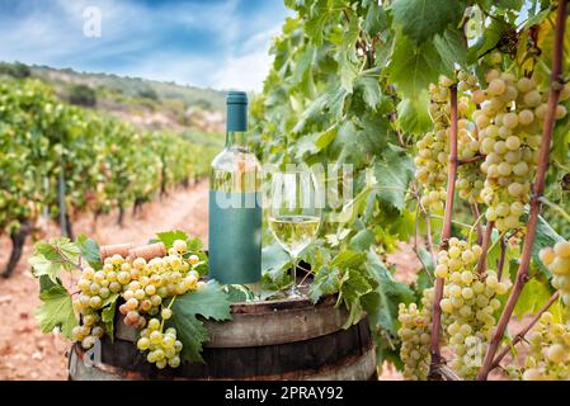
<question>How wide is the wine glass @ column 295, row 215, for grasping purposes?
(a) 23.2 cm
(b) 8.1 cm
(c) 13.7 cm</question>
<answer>b</answer>
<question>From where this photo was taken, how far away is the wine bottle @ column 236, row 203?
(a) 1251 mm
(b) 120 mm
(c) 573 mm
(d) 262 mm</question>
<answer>a</answer>
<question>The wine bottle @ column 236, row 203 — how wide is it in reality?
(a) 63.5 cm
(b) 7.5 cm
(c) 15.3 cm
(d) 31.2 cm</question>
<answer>b</answer>
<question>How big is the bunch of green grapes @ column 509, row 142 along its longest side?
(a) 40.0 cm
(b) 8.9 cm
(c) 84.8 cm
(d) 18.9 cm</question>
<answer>d</answer>
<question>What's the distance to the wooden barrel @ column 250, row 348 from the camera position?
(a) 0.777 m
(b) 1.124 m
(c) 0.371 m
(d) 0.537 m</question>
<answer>b</answer>
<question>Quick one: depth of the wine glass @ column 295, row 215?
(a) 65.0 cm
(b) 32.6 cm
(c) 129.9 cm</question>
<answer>c</answer>
